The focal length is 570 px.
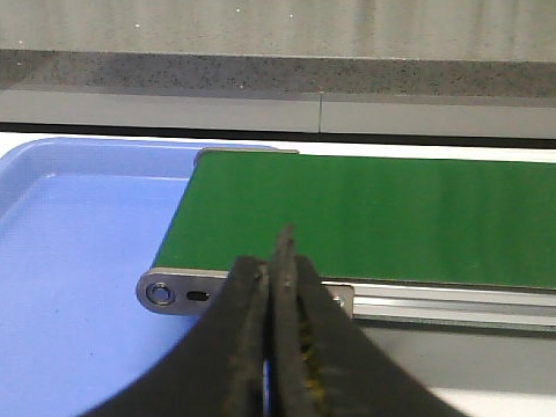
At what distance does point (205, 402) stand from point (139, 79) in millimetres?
562

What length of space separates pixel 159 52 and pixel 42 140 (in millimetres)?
145

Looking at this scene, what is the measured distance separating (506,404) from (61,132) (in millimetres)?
517

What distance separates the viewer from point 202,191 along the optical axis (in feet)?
1.26

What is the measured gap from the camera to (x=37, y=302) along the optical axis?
0.38 metres

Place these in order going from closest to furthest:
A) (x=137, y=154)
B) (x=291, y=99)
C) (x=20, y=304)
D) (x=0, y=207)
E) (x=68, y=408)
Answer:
(x=68, y=408), (x=20, y=304), (x=0, y=207), (x=137, y=154), (x=291, y=99)

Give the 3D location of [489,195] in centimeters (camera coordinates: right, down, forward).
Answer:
(14.1, -0.9, 38.1)

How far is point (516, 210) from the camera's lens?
0.37 metres

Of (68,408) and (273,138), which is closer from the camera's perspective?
(68,408)

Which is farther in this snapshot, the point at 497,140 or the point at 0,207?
the point at 497,140

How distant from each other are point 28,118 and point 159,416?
2.068ft

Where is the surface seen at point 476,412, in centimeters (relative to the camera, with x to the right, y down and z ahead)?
(10.9, 11.1, 32.4)

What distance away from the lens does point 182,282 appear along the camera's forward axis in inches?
12.04

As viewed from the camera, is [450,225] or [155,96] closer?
[450,225]

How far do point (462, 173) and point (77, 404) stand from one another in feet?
0.95

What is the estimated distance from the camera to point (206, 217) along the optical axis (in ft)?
1.17

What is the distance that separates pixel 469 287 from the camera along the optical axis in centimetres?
30.2

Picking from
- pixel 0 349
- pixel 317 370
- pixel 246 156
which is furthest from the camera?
pixel 246 156

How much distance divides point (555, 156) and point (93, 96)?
1.605ft

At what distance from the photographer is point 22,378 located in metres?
0.33

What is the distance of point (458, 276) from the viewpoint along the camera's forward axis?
1.011 ft

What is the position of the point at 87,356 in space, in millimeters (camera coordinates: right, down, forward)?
(-113, 87, 345)

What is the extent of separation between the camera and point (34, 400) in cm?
31.9
